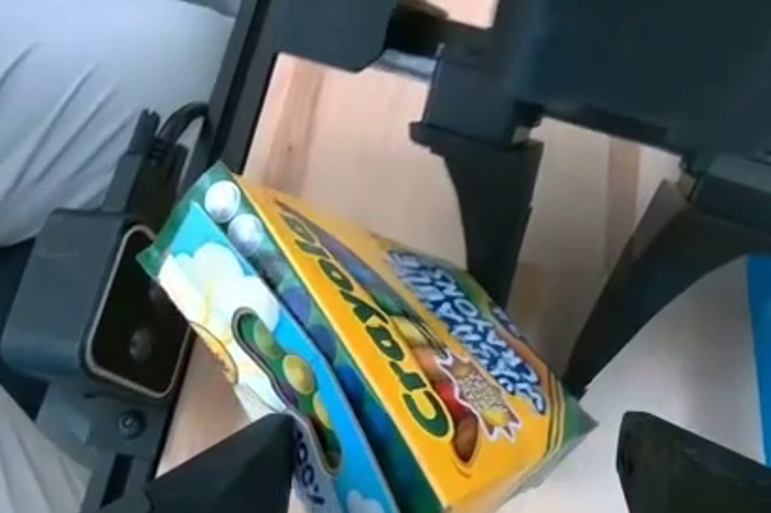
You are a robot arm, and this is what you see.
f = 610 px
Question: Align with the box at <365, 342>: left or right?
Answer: left

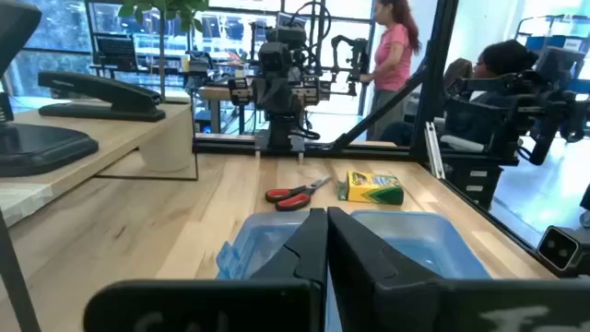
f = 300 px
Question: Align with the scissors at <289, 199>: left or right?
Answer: left

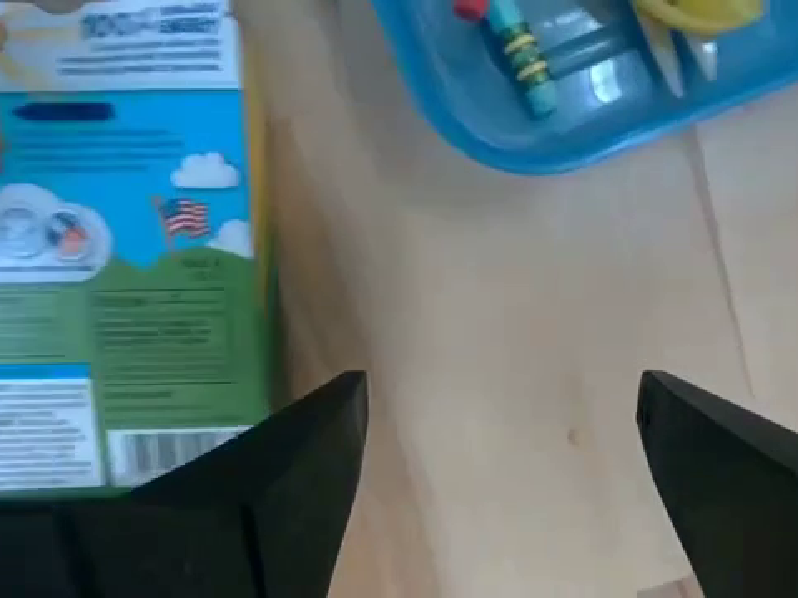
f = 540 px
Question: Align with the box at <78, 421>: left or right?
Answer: left

